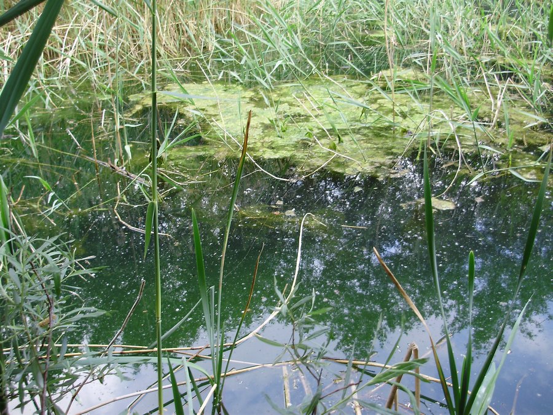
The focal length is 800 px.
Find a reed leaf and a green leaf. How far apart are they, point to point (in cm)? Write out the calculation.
Reed leaf: pixel (203, 284), depth ≈ 219.6 cm
Green leaf: pixel (149, 225), depth ≈ 202.4 cm
Gap in the image plane ≈ 20.4 cm
Depth gap = 219.6 − 202.4 = 17.2 cm
Straight-line distance = √(gap in the image plane² + depth gap²) = √(20.4² + 17.2²) = 26.7 cm
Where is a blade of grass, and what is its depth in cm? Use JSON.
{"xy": [223, 255], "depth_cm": 226.0}
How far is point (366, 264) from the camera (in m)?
3.251
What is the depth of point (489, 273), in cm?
313.3
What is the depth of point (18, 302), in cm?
212.3
